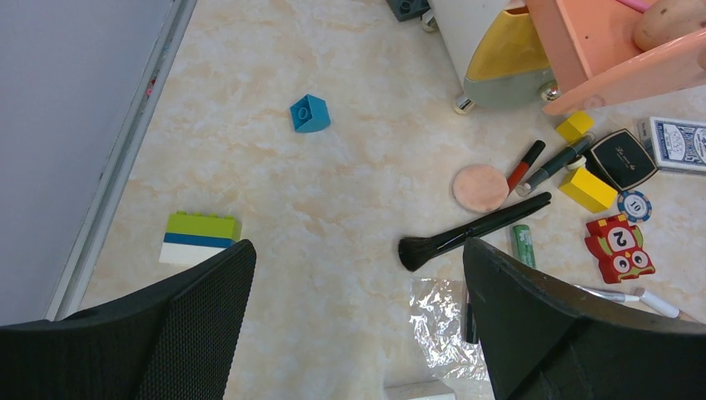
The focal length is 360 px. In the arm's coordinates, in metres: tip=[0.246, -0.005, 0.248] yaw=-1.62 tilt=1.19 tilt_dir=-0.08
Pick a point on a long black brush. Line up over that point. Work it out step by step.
Long black brush: pixel (418, 249)
Spot straight below the gripper: (342, 291)
Offset right in the picture ≈ 0.077 m
Offset up in the picture ≈ 0.041 m
Picture right, in the arm's axes = (cos(yaw), sin(yaw)) = (cos(-1.62), sin(-1.62)) = (-0.049, -0.999)
Picture up, in the arm's axes = (-sin(yaw), cos(yaw)) = (0.999, -0.049)
Move = offset right × picture right + offset up × picture up = 0.077 × (-0.049, -0.999) + 0.041 × (0.999, -0.049) = (0.037, -0.079) m
Target = tip + move = (0.246, -0.005) + (0.037, -0.079) = (0.283, -0.084) m
Distance to move = √(0.037² + (-0.079)²) = 0.087 m
Lined up already (within 0.02 m)? 0.087 ≥ 0.02, so no
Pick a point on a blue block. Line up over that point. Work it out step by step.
Blue block: pixel (310, 112)
Spot straight below the gripper: (342, 291)
Offset right in the picture ≈ -0.040 m
Offset up in the picture ≈ 0.191 m
Picture right, in the arm's axes = (cos(yaw), sin(yaw)) = (cos(-1.62), sin(-1.62)) = (-0.049, -0.999)
Picture up, in the arm's axes = (-sin(yaw), cos(yaw)) = (0.999, -0.049)
Move = offset right × picture right + offset up × picture up = -0.040 × (-0.049, -0.999) + 0.191 × (0.999, -0.049) = (0.193, 0.031) m
Target = tip + move = (0.246, -0.005) + (0.193, 0.031) = (0.439, 0.026) m
Distance to move = √(0.193² + 0.031²) = 0.195 m
Lined up already (within 0.02 m)? 0.195 ≥ 0.02, so no
